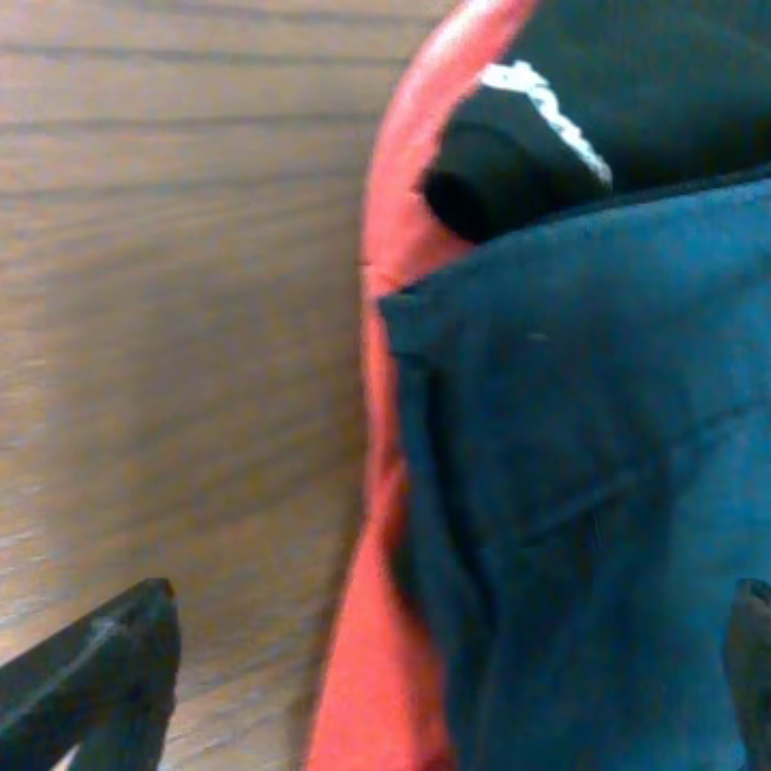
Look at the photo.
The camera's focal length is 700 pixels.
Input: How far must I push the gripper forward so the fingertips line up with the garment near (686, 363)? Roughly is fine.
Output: 0.06 metres ahead.
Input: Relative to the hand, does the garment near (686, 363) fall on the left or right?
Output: I'm going with right.
